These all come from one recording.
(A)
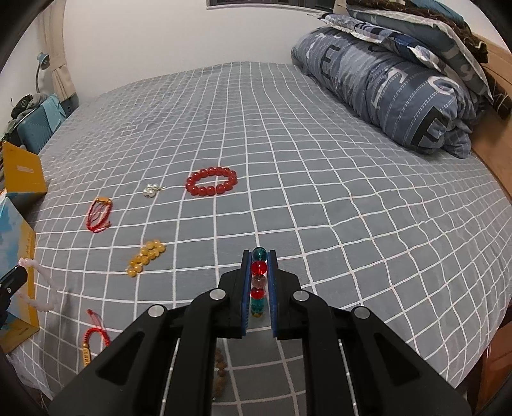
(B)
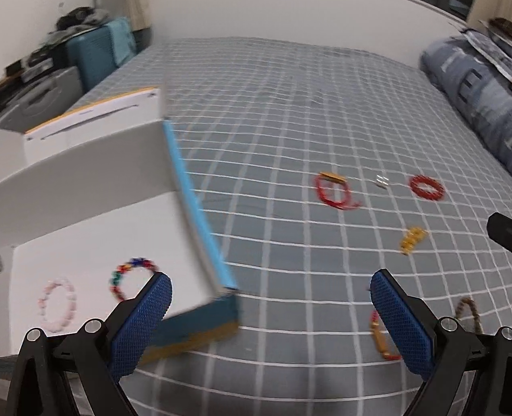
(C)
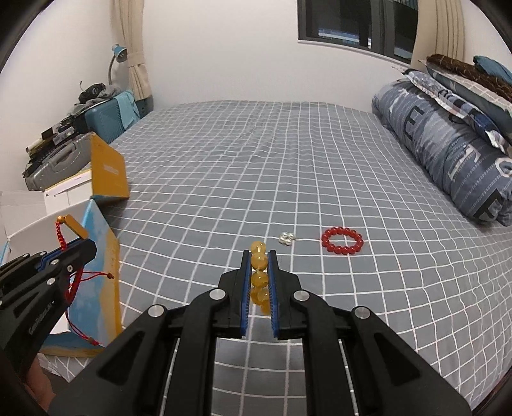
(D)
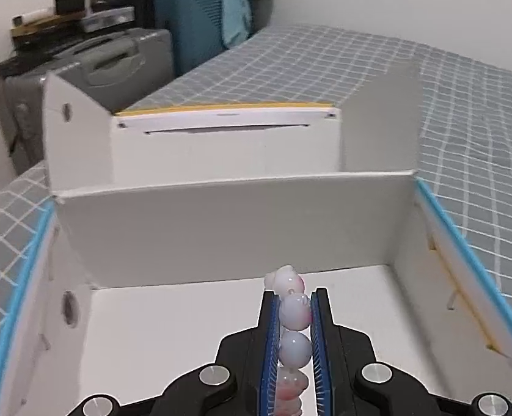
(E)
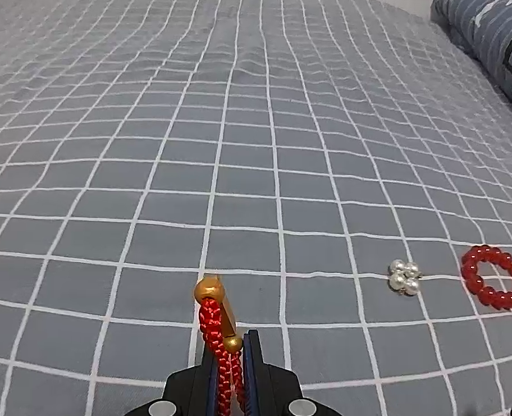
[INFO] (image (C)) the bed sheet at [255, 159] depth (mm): 600
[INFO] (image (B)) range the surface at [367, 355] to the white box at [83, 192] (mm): 402
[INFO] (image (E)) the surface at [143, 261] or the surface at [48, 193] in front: surface at [143, 261]
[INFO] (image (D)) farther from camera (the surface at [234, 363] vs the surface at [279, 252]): surface at [279, 252]
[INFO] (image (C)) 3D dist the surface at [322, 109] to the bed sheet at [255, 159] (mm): 607
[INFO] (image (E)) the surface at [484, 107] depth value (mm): 583
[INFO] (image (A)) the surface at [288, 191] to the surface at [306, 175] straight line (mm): 54
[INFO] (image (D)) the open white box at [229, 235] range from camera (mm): 347
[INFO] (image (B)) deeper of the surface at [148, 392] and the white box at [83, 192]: white box at [83, 192]
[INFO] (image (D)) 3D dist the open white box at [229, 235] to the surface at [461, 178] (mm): 443
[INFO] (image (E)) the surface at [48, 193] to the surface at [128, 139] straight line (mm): 95
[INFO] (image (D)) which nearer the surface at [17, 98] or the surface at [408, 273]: surface at [408, 273]
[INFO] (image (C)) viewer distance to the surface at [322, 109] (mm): 927
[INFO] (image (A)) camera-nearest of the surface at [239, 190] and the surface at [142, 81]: surface at [239, 190]
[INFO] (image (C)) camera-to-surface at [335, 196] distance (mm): 455
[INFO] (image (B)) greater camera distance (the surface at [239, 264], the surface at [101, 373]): surface at [239, 264]
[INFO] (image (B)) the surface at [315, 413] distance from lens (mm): 166
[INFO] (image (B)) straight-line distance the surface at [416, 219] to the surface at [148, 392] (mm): 426
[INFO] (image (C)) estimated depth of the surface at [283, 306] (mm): 68
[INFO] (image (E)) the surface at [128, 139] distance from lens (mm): 305
